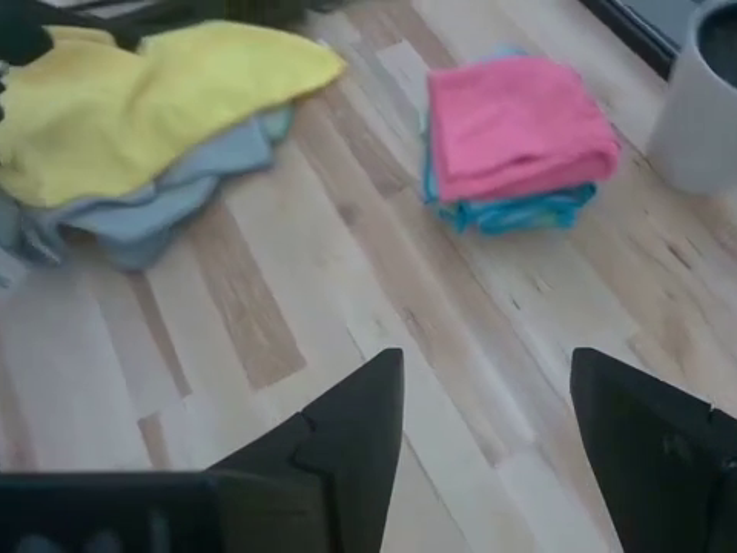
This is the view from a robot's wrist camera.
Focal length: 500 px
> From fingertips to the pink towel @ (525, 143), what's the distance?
~34.4cm
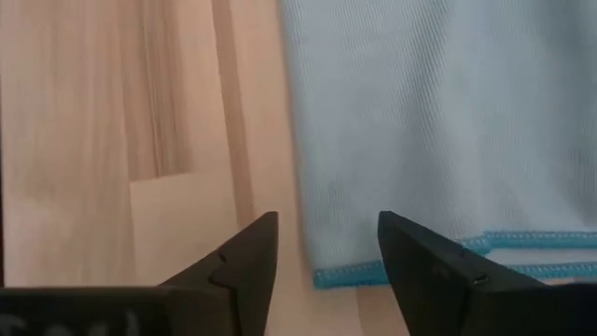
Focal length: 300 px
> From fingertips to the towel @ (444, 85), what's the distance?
~8.1cm
